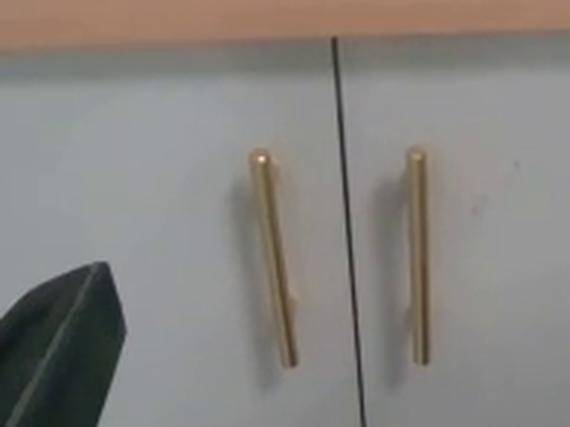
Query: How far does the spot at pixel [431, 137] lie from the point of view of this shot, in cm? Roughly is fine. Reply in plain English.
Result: Relative to the camera, the spot at pixel [431, 137] sits at a depth of 49cm.
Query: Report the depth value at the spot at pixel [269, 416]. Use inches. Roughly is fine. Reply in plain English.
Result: Along the camera's viewing axis, the spot at pixel [269, 416] is 24in out.
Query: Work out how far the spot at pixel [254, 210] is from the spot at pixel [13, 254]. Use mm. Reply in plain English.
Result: Measured point to point, the spot at pixel [254, 210] and the spot at pixel [13, 254] are 137mm apart.
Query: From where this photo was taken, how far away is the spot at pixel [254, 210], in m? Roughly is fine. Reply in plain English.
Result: Measured from the camera, the spot at pixel [254, 210] is 0.52m away.
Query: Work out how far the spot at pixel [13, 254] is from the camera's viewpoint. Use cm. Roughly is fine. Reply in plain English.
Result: Relative to the camera, the spot at pixel [13, 254] sits at a depth of 55cm.
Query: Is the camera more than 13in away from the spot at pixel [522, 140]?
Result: yes
